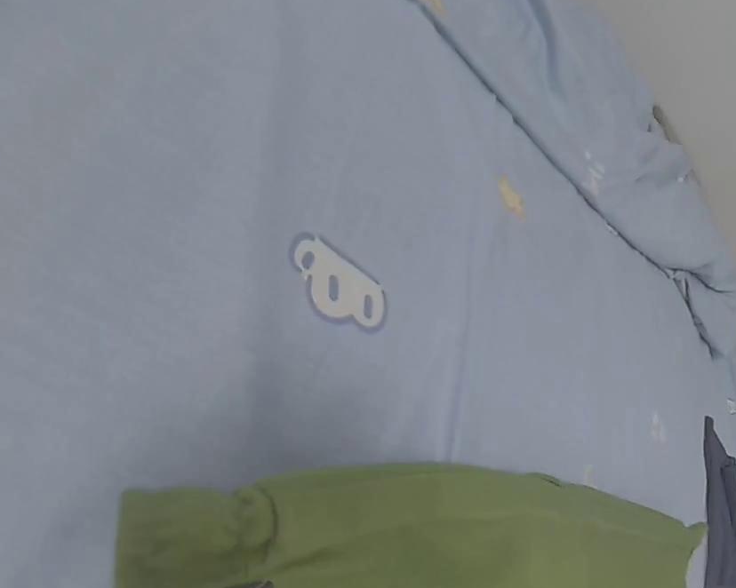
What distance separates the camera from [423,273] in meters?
0.246

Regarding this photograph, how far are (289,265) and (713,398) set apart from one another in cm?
79.3

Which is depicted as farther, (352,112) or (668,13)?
(668,13)

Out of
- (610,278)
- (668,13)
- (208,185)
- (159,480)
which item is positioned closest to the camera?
(159,480)

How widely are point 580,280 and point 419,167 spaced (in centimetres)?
20.1

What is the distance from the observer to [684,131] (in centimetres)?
133.3

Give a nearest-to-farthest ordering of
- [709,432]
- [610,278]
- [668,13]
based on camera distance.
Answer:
[610,278] → [709,432] → [668,13]

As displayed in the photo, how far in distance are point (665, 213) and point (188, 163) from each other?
23.25 inches

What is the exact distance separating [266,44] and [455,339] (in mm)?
183

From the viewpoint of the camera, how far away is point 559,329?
328mm

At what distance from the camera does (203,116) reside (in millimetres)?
190

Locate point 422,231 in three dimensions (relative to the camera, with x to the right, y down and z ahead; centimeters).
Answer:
(3.0, -3.5, 25.8)

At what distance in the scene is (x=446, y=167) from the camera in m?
0.296

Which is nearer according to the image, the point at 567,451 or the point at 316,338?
the point at 316,338

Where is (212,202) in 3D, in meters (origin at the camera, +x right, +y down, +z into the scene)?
(-0.061, -0.036, 0.181)

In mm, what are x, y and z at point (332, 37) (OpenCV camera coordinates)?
(-26, -151, 264)

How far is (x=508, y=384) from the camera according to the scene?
0.262 meters

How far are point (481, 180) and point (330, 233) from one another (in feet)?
0.502

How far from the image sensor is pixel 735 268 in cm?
70.8

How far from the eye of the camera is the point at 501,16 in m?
0.392

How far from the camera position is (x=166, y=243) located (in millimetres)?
164

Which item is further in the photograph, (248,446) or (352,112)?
(352,112)

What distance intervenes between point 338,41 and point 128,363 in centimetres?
21.8
